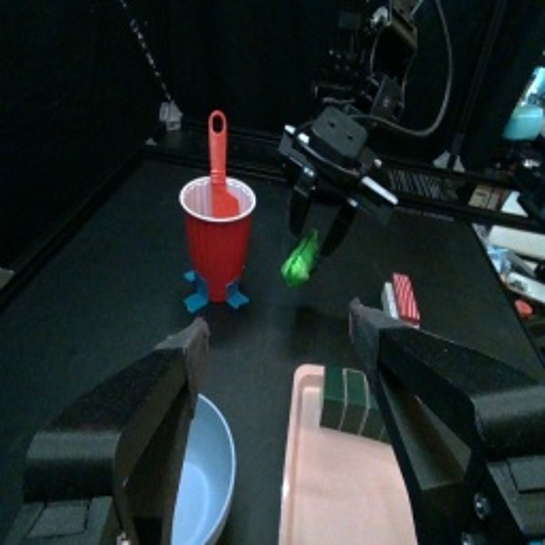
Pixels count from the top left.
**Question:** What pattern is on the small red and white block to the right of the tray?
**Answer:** Red and white stripes

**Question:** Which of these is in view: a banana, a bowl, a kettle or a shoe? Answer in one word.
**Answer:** Bowl

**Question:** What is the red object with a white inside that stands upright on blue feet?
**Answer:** A plastic cup

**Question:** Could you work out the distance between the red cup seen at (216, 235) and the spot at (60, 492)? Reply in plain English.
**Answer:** The spot at (60, 492) lies at a distance from the red cup seen at (216, 235) of about 0.366 m.

